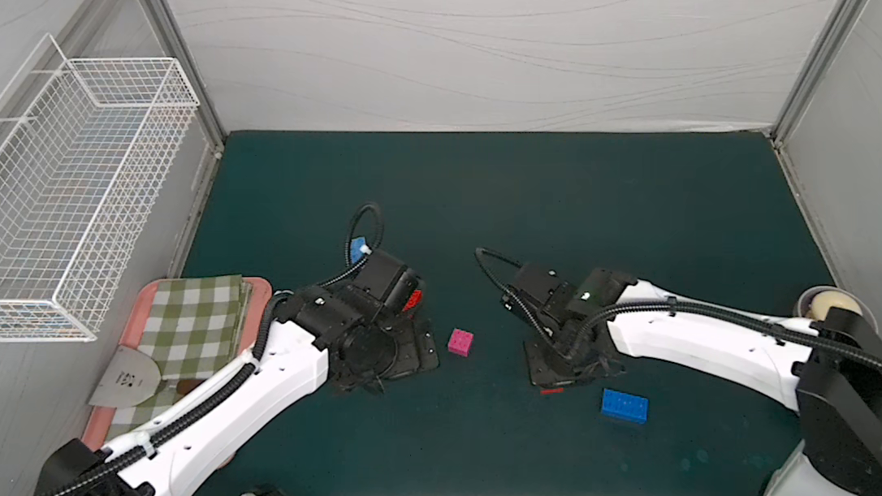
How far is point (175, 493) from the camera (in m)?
0.426
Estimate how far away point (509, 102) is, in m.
1.234
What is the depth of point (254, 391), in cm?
49.5
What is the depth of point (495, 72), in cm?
115.9
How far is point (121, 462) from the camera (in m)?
0.415
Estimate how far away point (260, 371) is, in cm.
50.7
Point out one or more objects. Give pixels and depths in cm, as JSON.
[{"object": "white wire basket", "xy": [95, 144], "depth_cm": 77.8}]
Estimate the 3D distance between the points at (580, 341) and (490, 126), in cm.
72.8
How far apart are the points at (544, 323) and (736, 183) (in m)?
0.699
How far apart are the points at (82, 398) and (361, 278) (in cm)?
51.1
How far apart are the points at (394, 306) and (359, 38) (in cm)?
61.2
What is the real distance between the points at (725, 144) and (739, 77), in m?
0.156
